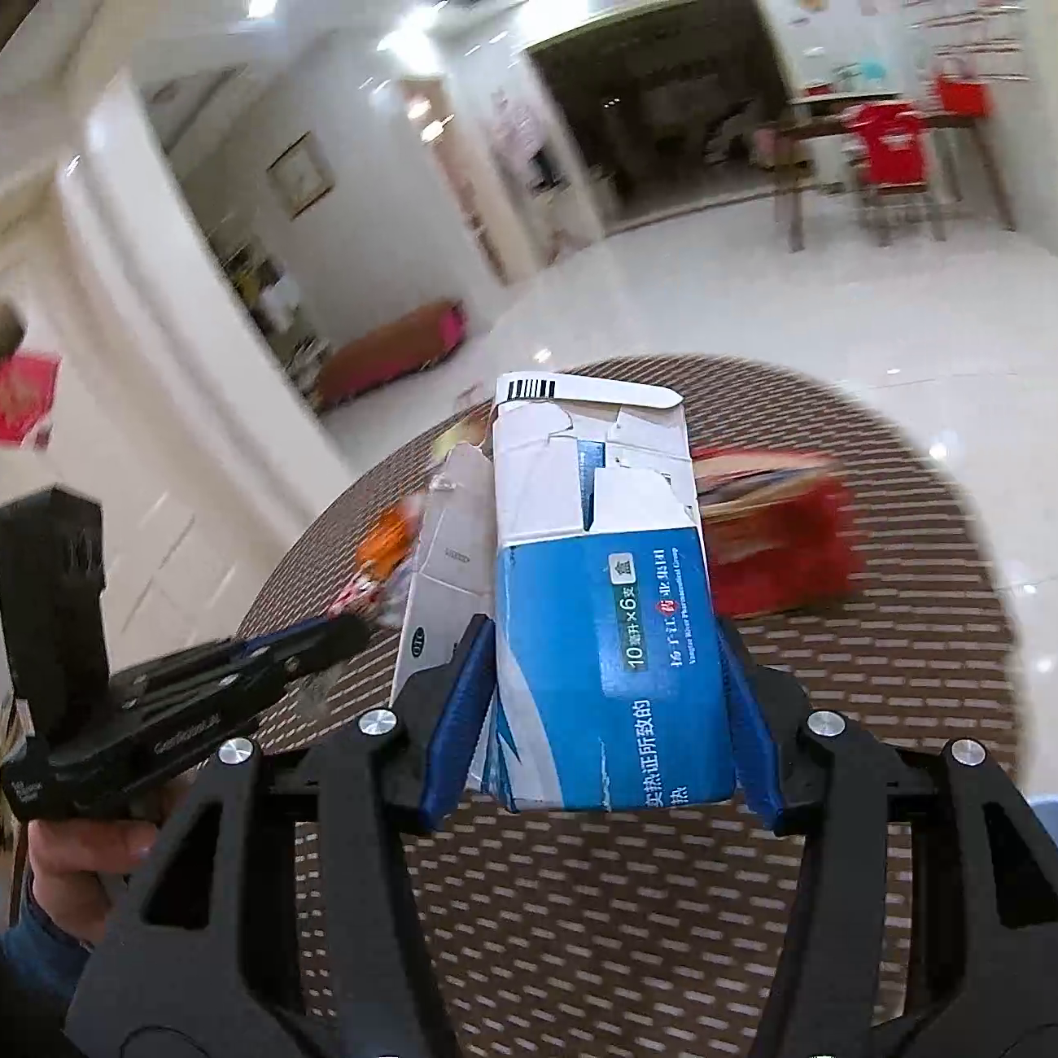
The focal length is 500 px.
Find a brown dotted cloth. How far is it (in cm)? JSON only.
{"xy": [593, 934], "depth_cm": 13.3}
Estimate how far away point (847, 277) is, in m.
1.958
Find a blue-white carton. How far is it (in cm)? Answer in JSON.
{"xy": [607, 710], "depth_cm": 9.7}
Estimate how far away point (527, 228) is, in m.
3.776
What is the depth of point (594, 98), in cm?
376.0
